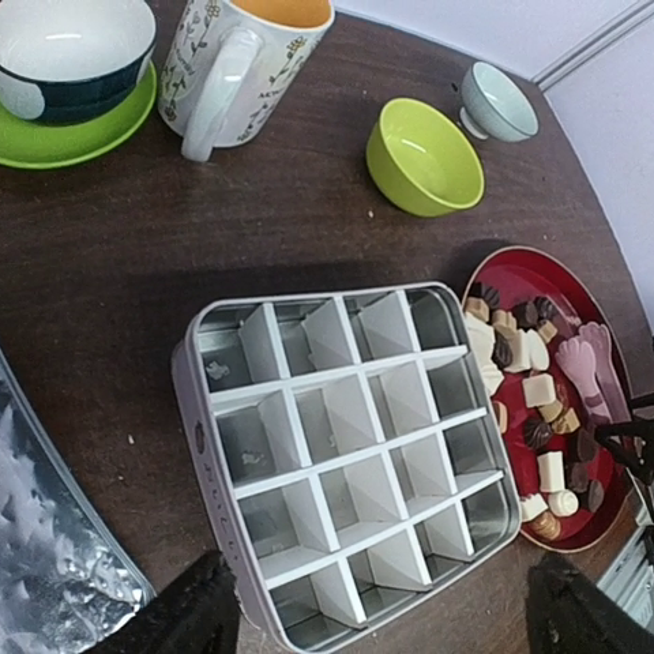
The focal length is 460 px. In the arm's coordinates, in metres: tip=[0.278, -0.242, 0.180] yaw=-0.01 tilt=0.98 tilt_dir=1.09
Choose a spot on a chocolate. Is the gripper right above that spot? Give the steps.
Chocolate: pixel (537, 432)
Going straight down, the gripper lands at: (232, 546)
Gap right in the image ~ 0.269 m
Gap up in the image ~ 0.090 m
Image right, in the arm's axes = (cos(yaw), sin(yaw)) = (cos(-0.01), sin(-0.01)) = (1.000, -0.010)
Image up, in the arm's axes = (-sin(yaw), cos(yaw)) = (0.010, 1.000)
Move = gap right * image right + gap up * image up = 0.269 * (1.000, -0.010) + 0.090 * (0.010, 1.000) = (0.270, 0.087) m
Goal = tip + move = (0.278, -0.242) + (0.270, 0.087) = (0.548, -0.155) m
Length of the move = sqrt(0.270**2 + 0.087**2) = 0.284 m
Lined up (within 0.02 m)? 0.284 >= 0.02, so no
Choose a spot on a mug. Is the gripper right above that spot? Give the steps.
Mug: pixel (237, 53)
Going straight down, the gripper lands at: (232, 546)
Gap right in the image ~ -0.053 m
Gap up in the image ~ 0.227 m
Image right, in the arm's axes = (cos(yaw), sin(yaw)) = (cos(-0.01), sin(-0.01)) = (1.000, -0.010)
Image up, in the arm's axes = (-sin(yaw), cos(yaw)) = (0.010, 1.000)
Move = gap right * image right + gap up * image up = -0.053 * (1.000, -0.010) + 0.227 * (0.010, 1.000) = (-0.051, 0.228) m
Goal = tip + move = (0.278, -0.242) + (-0.051, 0.228) = (0.227, -0.014) m
Length of the move = sqrt((-0.051)**2 + 0.228**2) = 0.234 m
Lined up (within 0.02 m)? 0.234 >= 0.02, so no
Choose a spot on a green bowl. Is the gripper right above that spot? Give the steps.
Green bowl: pixel (423, 162)
Going straight down, the gripper lands at: (232, 546)
Gap right in the image ~ 0.147 m
Gap up in the image ~ 0.330 m
Image right, in the arm's axes = (cos(yaw), sin(yaw)) = (cos(-0.01), sin(-0.01)) = (1.000, -0.010)
Image up, in the arm's axes = (-sin(yaw), cos(yaw)) = (0.010, 1.000)
Move = gap right * image right + gap up * image up = 0.147 * (1.000, -0.010) + 0.330 * (0.010, 1.000) = (0.150, 0.329) m
Goal = tip + move = (0.278, -0.242) + (0.150, 0.329) = (0.428, 0.087) m
Length of the move = sqrt(0.150**2 + 0.329**2) = 0.362 m
Lined up (within 0.02 m)? 0.362 >= 0.02, so no
